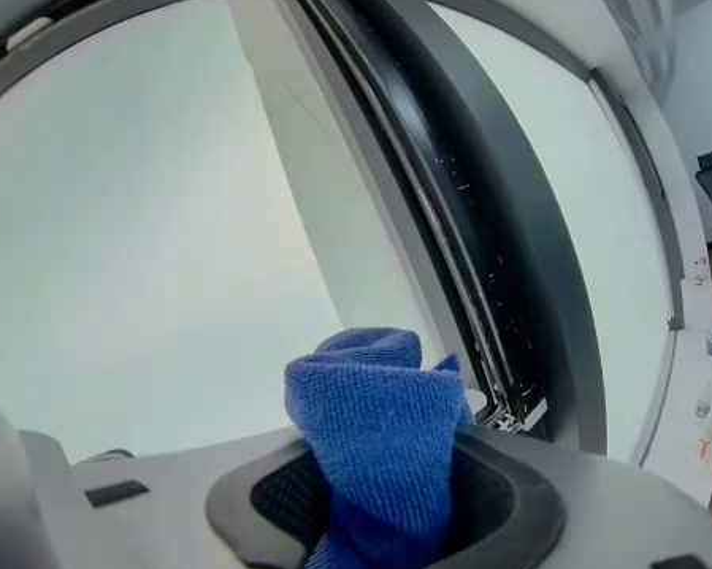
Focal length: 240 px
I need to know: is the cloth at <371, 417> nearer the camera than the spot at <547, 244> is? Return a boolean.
True

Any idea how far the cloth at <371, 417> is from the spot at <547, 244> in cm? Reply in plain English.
The real-world distance between the cloth at <371, 417> and the spot at <547, 244> is approximately 20.3 cm.

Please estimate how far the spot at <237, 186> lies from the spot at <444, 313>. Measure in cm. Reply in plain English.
In the real scene, the spot at <237, 186> and the spot at <444, 313> are separated by 24.0 cm, point to point.

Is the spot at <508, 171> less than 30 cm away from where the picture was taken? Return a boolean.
True

